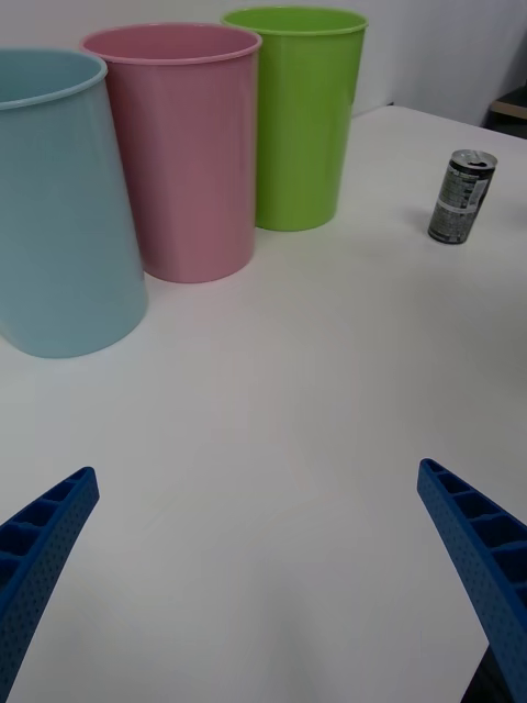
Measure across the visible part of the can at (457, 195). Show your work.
True span ≈ 5.1 cm
Edges: (440, 190), (482, 204)
Span in pixels = √((482 - 440)² + (204 - 190)²) = 44 px
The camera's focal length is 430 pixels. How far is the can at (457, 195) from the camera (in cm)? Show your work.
Distance from the camera = focal length · true span / span in pixels = 430 · 5.1 / 44 = 49.8 cm
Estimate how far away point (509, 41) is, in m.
1.11
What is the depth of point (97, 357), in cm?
39.0
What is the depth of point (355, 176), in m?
0.68
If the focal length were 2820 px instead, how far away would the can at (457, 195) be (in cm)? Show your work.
Distance from the camera = focal length · true span / span in pixels = 2820 · 5.1 / 44 = 326.9 cm
